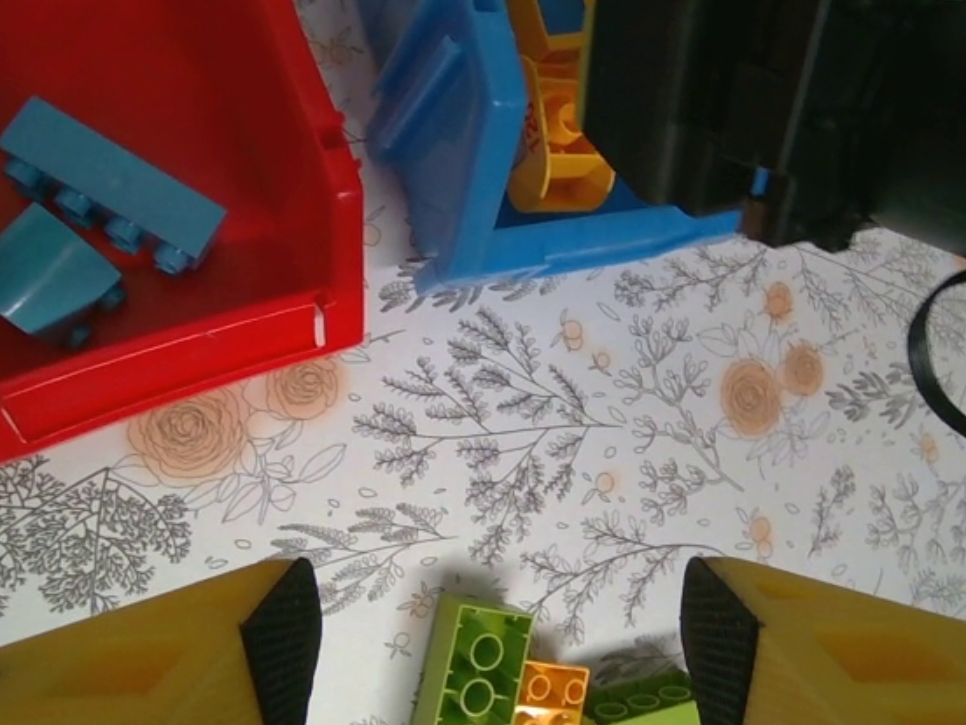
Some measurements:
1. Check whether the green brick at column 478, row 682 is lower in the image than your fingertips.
Yes
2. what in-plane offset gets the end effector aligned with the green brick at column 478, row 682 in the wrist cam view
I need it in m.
Left: 0.005 meters; down: 0.149 meters
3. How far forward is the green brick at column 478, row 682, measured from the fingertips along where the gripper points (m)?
0.099 meters
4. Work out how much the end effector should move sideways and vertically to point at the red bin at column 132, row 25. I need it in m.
Left: 0.132 meters; up: 0.068 meters
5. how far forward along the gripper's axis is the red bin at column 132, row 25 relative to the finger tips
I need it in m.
0.201 meters
